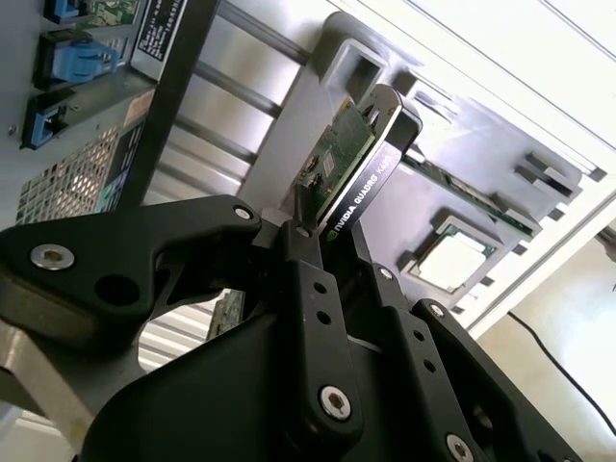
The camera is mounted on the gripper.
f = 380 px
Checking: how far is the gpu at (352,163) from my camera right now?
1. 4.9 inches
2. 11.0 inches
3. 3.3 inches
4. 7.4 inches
1
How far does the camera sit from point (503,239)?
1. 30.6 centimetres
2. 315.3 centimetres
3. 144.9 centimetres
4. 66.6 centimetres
1
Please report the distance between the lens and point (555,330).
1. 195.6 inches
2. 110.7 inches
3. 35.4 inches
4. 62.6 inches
4
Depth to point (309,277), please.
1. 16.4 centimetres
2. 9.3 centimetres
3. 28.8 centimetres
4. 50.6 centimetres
2
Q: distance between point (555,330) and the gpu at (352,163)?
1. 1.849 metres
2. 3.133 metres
1
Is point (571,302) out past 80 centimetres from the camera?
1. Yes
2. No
1
